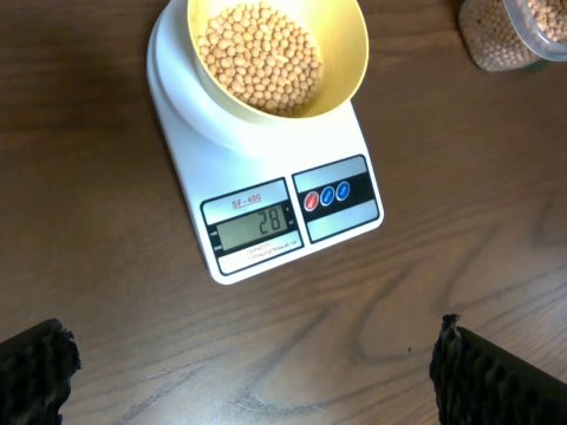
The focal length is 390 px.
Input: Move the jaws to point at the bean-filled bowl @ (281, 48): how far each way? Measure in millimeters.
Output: right 18 and up 57
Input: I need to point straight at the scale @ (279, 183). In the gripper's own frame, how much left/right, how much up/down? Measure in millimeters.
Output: right 17 and down 35
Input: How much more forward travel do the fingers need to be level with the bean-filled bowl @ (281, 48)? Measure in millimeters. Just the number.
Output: 227
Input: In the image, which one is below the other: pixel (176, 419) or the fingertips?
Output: pixel (176, 419)
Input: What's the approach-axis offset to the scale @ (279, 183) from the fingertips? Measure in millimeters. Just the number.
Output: 196
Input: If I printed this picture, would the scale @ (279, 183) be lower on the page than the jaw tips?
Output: no
